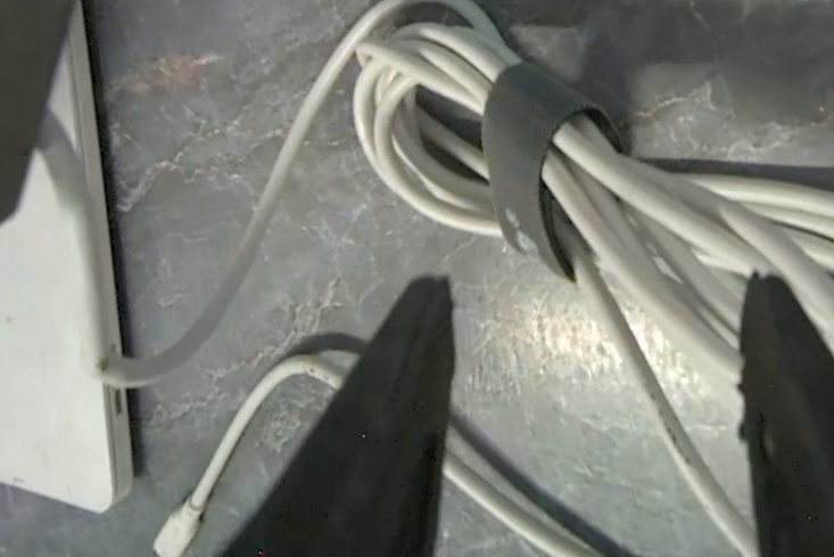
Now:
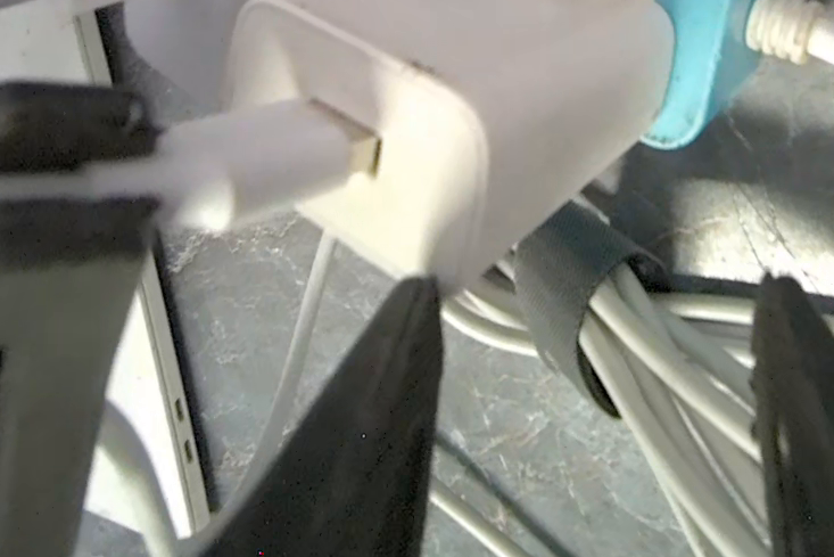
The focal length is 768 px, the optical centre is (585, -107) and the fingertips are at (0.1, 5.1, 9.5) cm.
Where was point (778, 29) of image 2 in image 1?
out of view
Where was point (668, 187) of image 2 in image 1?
[629, 73]
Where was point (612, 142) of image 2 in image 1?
out of view
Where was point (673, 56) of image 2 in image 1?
out of view
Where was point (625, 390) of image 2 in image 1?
[581, 209]
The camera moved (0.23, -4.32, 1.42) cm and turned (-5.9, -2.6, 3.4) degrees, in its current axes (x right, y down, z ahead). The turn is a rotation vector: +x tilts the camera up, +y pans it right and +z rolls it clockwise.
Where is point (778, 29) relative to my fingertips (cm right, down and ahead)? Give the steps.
Same point in image 1: out of view, so can't triangulate
Estimated depth ≈ 14.4 cm
Right of the camera ≈ 3.6 cm
Down from the camera ≈ 2.4 cm
From the fingertips = (right, down, depth) - fingertips = (3.6, 2.4, 14.4) - (0.1, 5.1, 9.5) = (3.5, -2.7, 4.9) cm
Between the fingers? no
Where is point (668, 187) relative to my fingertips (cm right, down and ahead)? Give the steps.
Same point in image 1: (629, 73)
Lens distortion: small
Without the rotation = (629, 73) rotated by (5.9, 2.6, -3.4) degrees = (671, -12)
Shift in y = -12 - 187 = -199 px
Pixels from centre = -12 - (-107) = 95 px
Depth = (focal length * move down - pixels from centre * move ahead) / shift = (768 * (-4.32) - 95 * 1.42) / (-199) = (-3317.76 - 134.9) / (-199) = -3452.66 / (-199) = 17.4 cm
Right of the camera ≈ 1.9 cm
Down from the camera ≈ 6.2 cm
From the fingertips = (right, down, depth) - fingertips = (1.9, 6.2, 17.4) - (0.1, 5.1, 9.5) = (1.8, 1.1, 7.9) cm
Between the fingers? no
